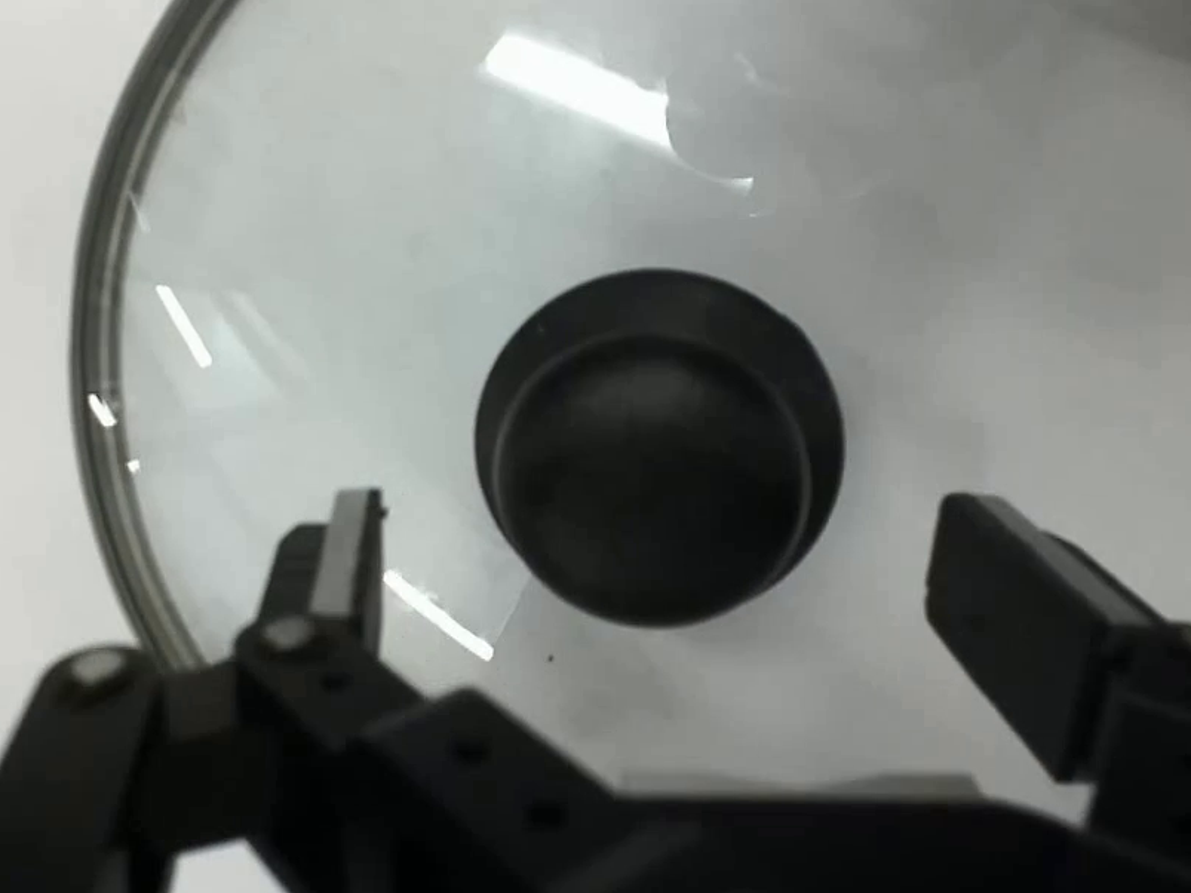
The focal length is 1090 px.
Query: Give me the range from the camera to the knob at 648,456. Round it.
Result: Approx. 16 centimeters.
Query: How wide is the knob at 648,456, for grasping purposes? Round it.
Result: Approx. 6 centimeters.
